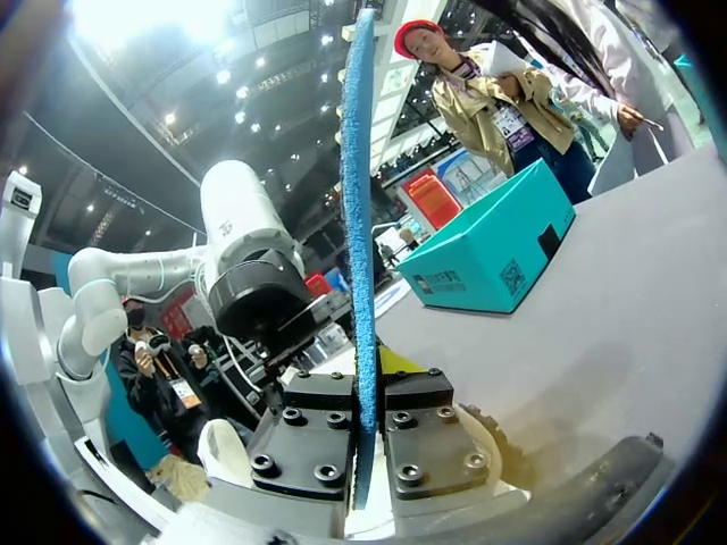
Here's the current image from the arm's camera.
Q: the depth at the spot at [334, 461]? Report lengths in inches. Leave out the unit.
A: 1.8
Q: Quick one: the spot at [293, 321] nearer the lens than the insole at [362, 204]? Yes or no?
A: No.
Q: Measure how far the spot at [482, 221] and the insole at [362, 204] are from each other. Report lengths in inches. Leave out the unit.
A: 11.6
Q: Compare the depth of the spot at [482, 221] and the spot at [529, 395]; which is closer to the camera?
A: spot at [529, 395]
